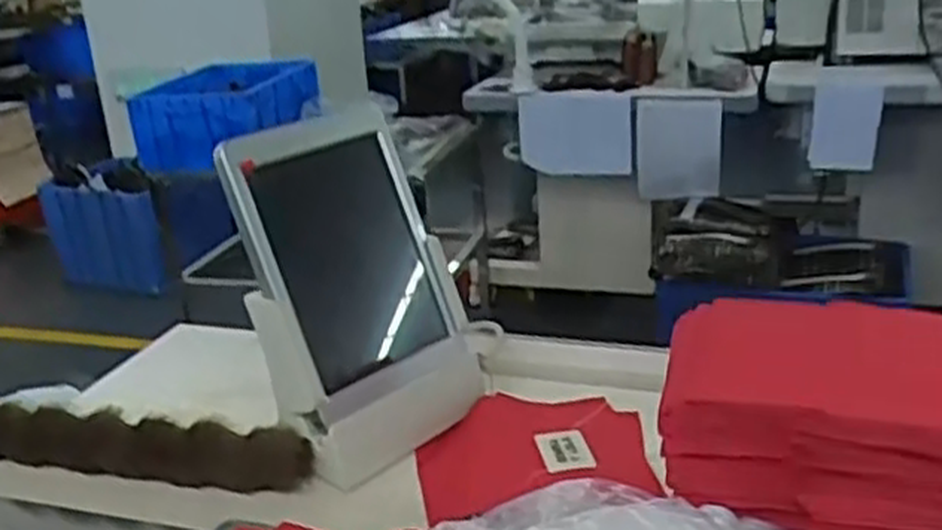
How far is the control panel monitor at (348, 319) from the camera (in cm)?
70.6
